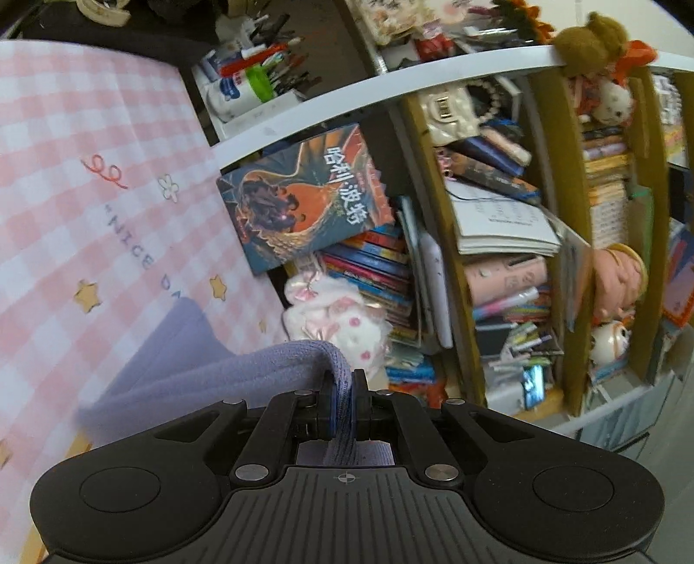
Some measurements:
The depth of pixel <497, 155> is 50.3 centimetres.
distance from pixel <380, 437> to pixel <371, 47> is roughly 56.5 centimetres
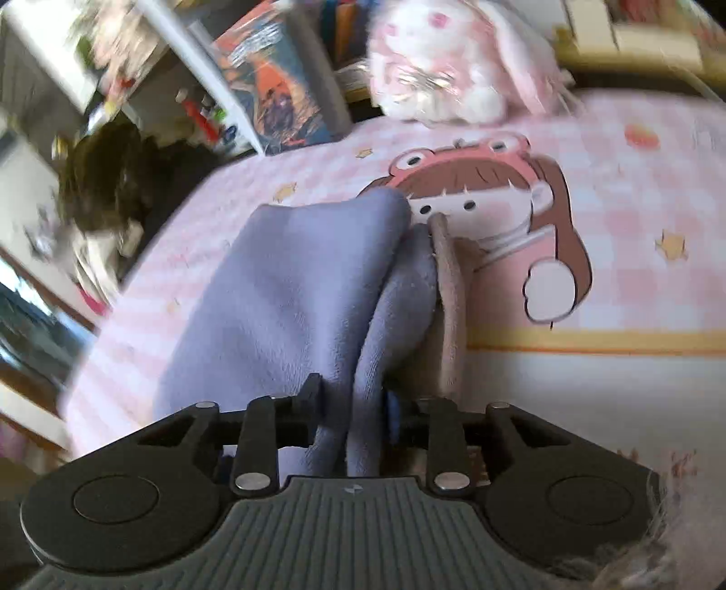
The depth of pixel <628, 213> is 16.6 centimetres.
distance from pixel <628, 213> to pixel <492, 428> is roughly 19.7 centimetres
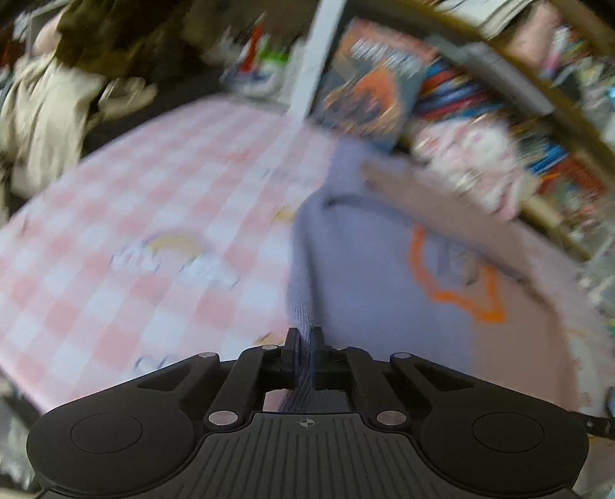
The depth of pixel <532, 235> is 52.1 centimetres.
distance from pixel <399, 242> to pixel <532, 235> is roughly 49.6 centimetres
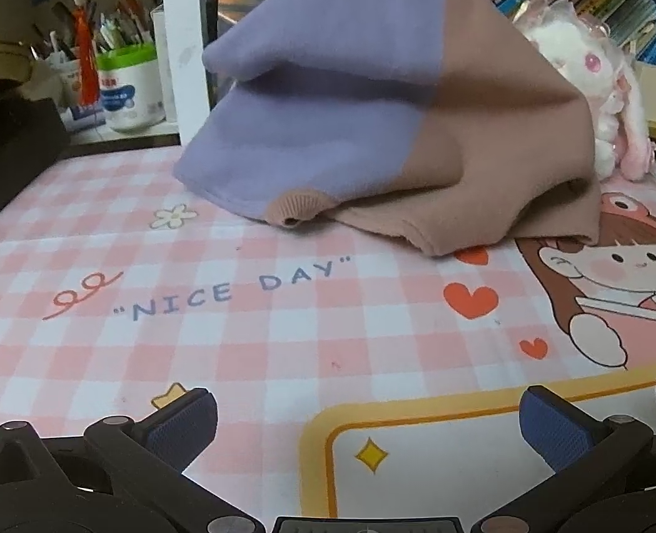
The depth of pixel <43, 300> is 27.7 centimetres.
distance from pixel <408, 234> to pixel <421, 488> is roughly 15.5 centimetres
